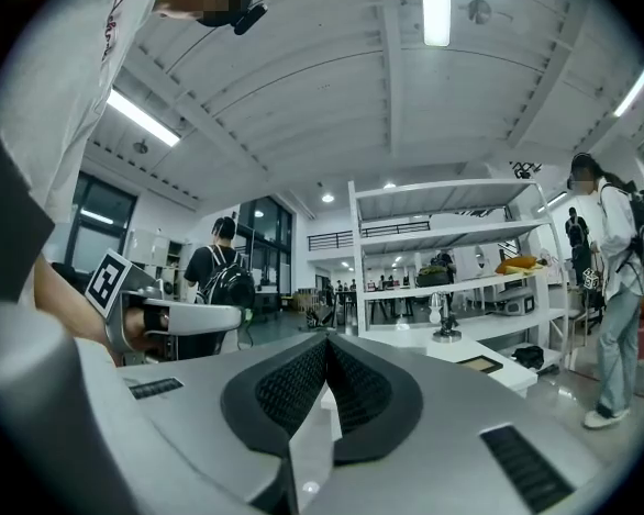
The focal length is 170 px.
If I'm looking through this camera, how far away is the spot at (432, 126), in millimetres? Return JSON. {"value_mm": 1435}
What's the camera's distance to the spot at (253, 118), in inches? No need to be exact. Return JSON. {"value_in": 56}
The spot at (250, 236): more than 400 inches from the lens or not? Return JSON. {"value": false}
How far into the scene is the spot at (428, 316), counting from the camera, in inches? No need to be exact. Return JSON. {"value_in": 124}
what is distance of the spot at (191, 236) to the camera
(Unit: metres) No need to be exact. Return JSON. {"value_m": 2.89}
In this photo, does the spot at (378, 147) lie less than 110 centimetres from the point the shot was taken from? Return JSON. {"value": false}
